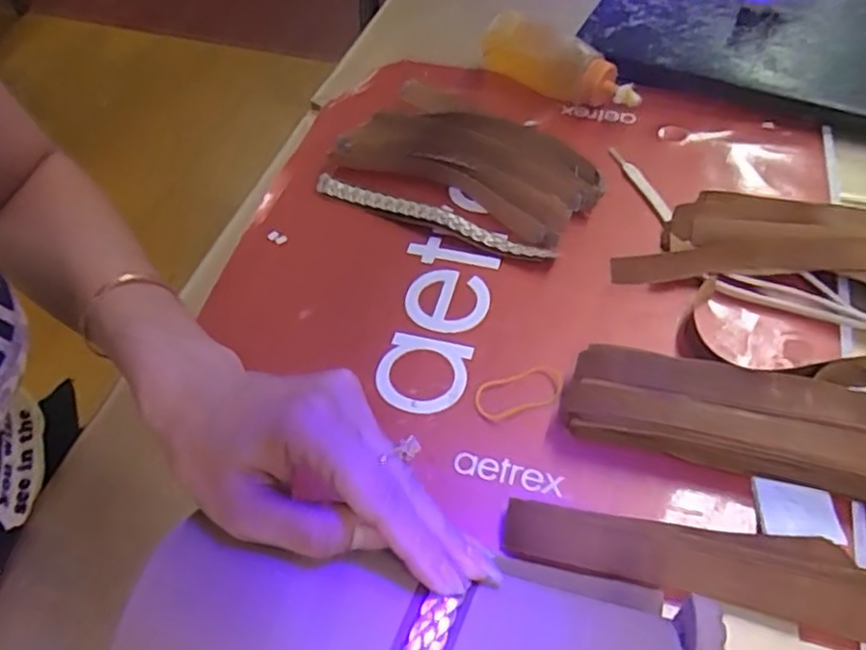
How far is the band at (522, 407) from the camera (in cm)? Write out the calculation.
Endpoints: (474, 406), (562, 379)
Actual size ~ 5.5 cm
Apparent size = sqrt((562 - 474)**2 + (406 - 379)**2) = 92 px
Focal length ~ 670 px
Depth = focal length * actual size / apparent size = 670 * 5.5 / 92 = 40.1 cm
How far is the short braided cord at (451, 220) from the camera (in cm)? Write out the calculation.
Endpoints: (317, 177), (554, 259)
Actual size ~ 18.0 cm
Apparent size = sqrt((554 - 317)**2 + (259 - 177)**2) = 251 px
Depth = focal length * actual size / apparent size = 670 * 18.0 / 251 = 48.0 cm
